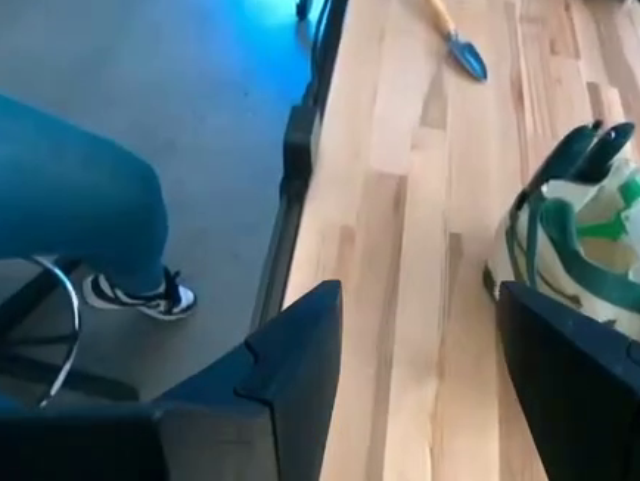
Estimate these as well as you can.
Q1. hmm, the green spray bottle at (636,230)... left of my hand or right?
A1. right

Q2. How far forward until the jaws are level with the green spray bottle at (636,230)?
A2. roughly 19.1 centimetres

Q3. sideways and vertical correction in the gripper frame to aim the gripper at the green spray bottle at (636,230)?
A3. 15.4 centimetres to the right, then 6.2 centimetres down

